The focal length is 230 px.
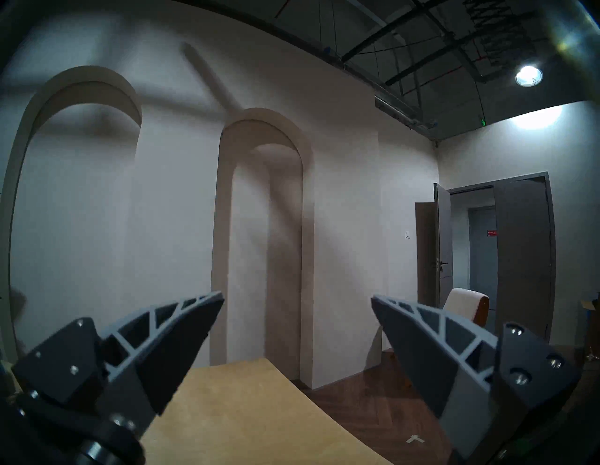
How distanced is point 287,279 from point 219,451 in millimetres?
1591

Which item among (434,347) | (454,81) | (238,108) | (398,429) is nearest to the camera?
(434,347)

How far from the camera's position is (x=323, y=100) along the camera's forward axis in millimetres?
2041

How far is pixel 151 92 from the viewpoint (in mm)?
1266

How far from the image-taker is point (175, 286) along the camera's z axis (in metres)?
1.284

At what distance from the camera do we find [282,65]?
5.979 feet

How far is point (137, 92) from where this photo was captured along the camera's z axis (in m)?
1.220

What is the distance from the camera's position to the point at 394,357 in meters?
2.291

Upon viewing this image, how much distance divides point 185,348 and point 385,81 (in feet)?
14.072

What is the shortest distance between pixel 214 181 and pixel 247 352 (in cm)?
126.4

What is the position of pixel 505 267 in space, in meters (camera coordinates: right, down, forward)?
(2.702, 0.438, 2.549)

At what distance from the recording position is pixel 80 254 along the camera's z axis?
1.156 m

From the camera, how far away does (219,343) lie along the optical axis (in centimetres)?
155.8

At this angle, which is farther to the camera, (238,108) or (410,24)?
(410,24)

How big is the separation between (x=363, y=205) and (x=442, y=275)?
161.7cm

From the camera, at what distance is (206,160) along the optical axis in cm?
143.3

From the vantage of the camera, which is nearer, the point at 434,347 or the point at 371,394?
the point at 434,347

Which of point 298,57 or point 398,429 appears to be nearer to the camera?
point 398,429

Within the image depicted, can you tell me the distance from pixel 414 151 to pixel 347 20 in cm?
252.4

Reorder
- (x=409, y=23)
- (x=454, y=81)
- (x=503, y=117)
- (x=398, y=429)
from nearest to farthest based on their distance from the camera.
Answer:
(x=398, y=429) → (x=409, y=23) → (x=503, y=117) → (x=454, y=81)

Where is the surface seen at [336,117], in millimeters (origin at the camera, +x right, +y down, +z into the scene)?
(384, -1107, 2107)

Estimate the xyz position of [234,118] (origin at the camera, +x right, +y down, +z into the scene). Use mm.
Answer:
(-454, -832, 1597)

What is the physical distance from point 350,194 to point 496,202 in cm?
227.2
